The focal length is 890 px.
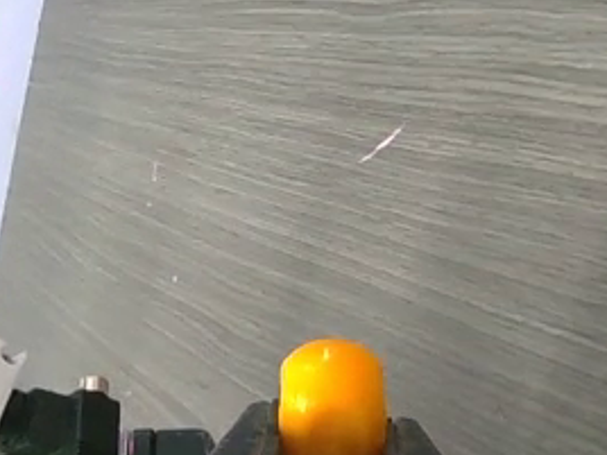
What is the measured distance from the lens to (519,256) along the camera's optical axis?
0.271 m

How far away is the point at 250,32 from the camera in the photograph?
421mm

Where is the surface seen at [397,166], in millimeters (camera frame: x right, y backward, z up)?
(34, -323, 21)

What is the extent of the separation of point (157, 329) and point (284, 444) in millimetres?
342

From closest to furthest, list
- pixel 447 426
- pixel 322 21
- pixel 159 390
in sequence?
pixel 447 426 → pixel 322 21 → pixel 159 390

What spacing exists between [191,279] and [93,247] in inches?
4.86

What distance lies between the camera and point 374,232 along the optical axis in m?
0.328

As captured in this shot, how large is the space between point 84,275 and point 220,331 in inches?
6.47

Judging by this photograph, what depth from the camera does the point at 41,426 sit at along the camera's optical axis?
14.9 centimetres

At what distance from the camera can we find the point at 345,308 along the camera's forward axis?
1.100 ft

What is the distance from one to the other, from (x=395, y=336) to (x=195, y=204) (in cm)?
16.4

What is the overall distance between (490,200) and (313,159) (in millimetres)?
101

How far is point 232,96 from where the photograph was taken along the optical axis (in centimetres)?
42.7

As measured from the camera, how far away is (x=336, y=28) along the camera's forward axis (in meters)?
0.368

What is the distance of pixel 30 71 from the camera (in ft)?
2.230

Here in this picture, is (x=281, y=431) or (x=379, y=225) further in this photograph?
(x=379, y=225)

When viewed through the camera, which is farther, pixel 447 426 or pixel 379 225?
pixel 379 225

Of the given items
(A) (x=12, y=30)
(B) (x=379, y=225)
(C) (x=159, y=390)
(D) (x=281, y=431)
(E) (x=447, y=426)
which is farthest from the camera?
(A) (x=12, y=30)

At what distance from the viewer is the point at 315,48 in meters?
0.376

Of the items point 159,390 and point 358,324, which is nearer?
point 358,324

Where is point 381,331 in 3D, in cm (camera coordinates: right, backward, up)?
(2.8, -31.6, -3.8)

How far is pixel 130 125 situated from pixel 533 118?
296 mm

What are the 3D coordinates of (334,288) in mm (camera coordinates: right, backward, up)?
(12, -344, -24)
